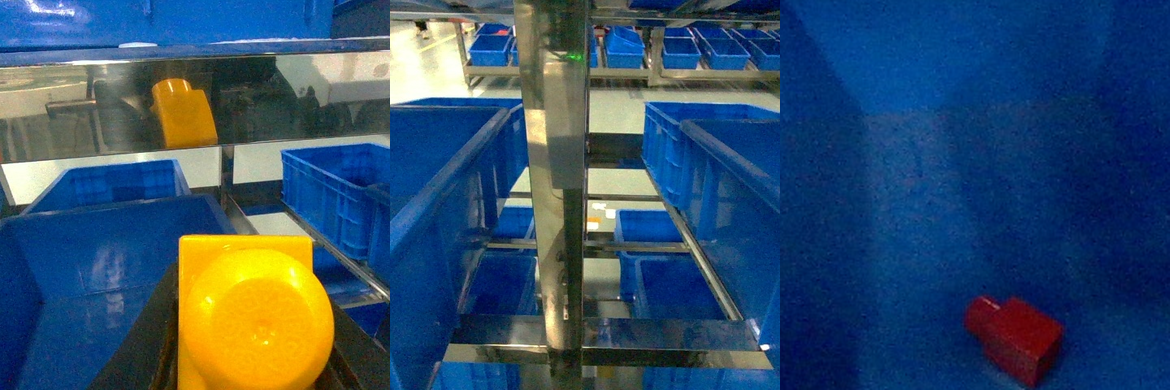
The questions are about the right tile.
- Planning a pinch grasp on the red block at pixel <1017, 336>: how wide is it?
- 1.7 inches
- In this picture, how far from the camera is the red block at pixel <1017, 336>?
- 14.8 inches
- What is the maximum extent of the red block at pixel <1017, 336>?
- 2.4 inches
